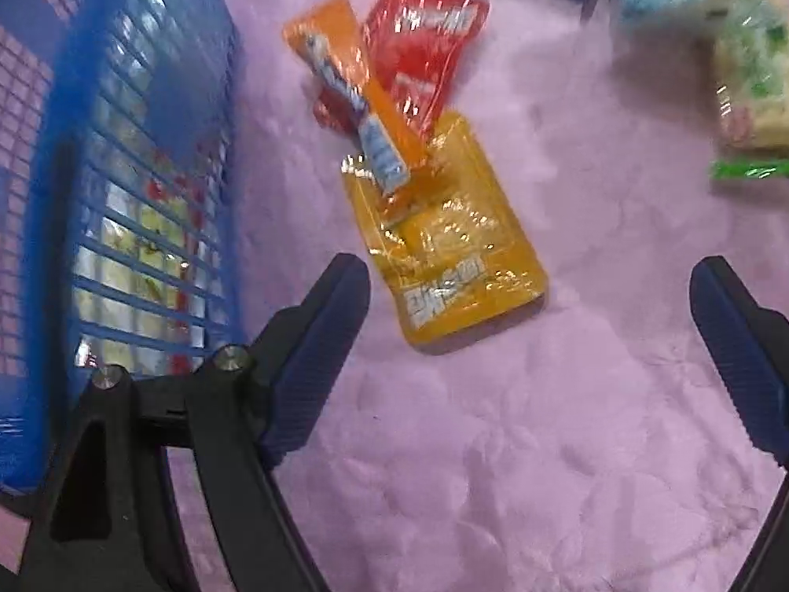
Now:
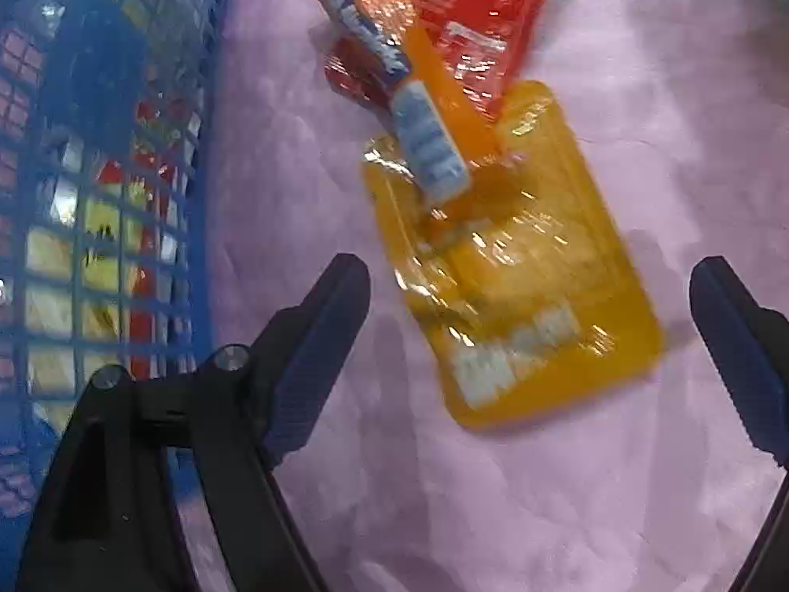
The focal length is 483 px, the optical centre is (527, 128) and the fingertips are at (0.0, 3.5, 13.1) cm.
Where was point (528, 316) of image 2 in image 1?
[453, 265]
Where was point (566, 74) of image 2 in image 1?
[477, 104]
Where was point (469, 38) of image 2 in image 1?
[411, 83]
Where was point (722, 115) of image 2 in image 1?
[592, 124]
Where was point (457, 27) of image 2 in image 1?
[402, 76]
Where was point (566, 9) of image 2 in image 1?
[478, 58]
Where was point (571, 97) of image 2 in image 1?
[480, 121]
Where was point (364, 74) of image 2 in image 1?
[340, 113]
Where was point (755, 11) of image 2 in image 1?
[619, 45]
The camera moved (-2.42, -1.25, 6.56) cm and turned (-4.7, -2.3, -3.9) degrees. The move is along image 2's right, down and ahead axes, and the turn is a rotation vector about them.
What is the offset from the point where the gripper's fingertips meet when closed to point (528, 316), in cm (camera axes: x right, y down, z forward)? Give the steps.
Same point in image 1: (453, 265)
Lens distortion: small
With the camera's turn undone = (453, 265) rotated by (4.7, 2.3, 3.9) degrees = (466, 218)
Disparity in y = 218 - 316 = -98 px
Pixels from centre = 218 - 128 = 90 px
Depth = (focal length * move down - pixels from centre * move ahead) / disparity = (483 * (-1.25) - 90 * 6.56) / (-98) = (-603.75 - 590.4) / (-98) = -1194.15 / (-98) = 12.2 cm
Right of the camera ~ 0.0 cm
Down from the camera ~ 5.0 cm
From the fingertips = (right, down, depth) - fingertips = (0.0, 5.0, 12.2) - (0.0, 3.5, 13.1) = (0.0, 1.5, -0.9) cm
Between the fingers? maybe
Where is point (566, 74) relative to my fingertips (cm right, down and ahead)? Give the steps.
Same point in image 1: (477, 104)
Lens distortion: small
With the camera's turn undone = (477, 104) rotated by (4.7, 2.3, 3.9) degrees = (499, 61)
Disparity in x = 499 - 566 = -67 px
Pixels from centre = 499 - 527 = -28 px
Depth = (focal length * move right - pixels from centre * move ahead) / disparity = (483 * (-2.42) - (-28) * 6.56) / (-67) = (-1168.86 - (-183.68)) / (-67) = -985.18 / (-67) = 14.7 cm
Right of the camera = (x - centre x) * depth / focal length = (566 - 527) * 14.7 / 483 = 1.2 cm
Down from the camera = (y - centre y) * depth / focal length = (74 - 128) * 14.7 / 483 = -1.6 cm
From the fingertips = (right, down, depth) - fingertips = (1.2, -1.6, 14.7) - (0.0, 3.5, 13.1) = (1.2, -5.1, 1.6) cm
Between the fingers? no
